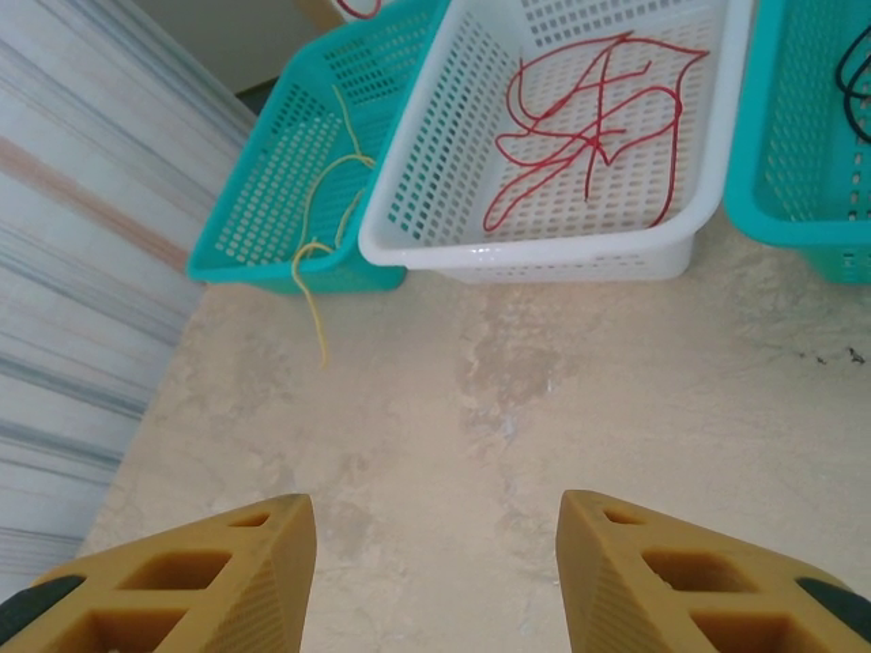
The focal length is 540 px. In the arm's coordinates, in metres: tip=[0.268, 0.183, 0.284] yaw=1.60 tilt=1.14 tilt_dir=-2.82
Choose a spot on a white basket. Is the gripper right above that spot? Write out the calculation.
White basket: at (442, 173)
Where the gripper would land: (710, 626)
Offset right in the image ≈ -0.123 m
Offset up in the image ≈ 0.360 m
Image right, in the arm's axes = (cos(yaw), sin(yaw)) = (cos(1.60), sin(1.60)) = (-0.029, 1.000)
Image up, in the arm's axes = (-sin(yaw), cos(yaw)) = (-1.000, -0.029)
Move = offset right × image right + offset up × image up = -0.123 × (-0.029, 1.000) + 0.360 × (-1.000, -0.029) = (-0.356, -0.133) m
Target = tip + move = (0.268, 0.183) + (-0.356, -0.133) = (-0.088, 0.050) m
Length of the move = √((-0.356)² + (-0.133)²) = 0.380 m
Lined up (within 0.02 m)? 0.380 ≥ 0.02, so no
